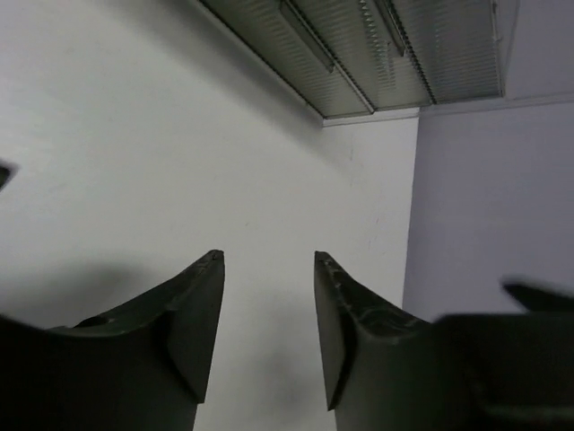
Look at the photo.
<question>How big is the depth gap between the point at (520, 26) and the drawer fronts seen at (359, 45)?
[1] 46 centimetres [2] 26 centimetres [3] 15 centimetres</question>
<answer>[2] 26 centimetres</answer>
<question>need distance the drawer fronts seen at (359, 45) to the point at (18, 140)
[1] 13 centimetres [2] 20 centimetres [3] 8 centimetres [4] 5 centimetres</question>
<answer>[2] 20 centimetres</answer>
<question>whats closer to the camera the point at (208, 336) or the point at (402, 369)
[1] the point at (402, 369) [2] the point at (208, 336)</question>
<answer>[1] the point at (402, 369)</answer>
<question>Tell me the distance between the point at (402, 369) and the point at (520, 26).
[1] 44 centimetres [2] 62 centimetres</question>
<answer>[2] 62 centimetres</answer>
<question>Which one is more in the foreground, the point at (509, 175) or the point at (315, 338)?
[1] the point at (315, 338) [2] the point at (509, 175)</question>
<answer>[1] the point at (315, 338)</answer>
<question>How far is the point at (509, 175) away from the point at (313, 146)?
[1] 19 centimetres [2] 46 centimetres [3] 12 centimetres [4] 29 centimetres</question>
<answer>[2] 46 centimetres</answer>
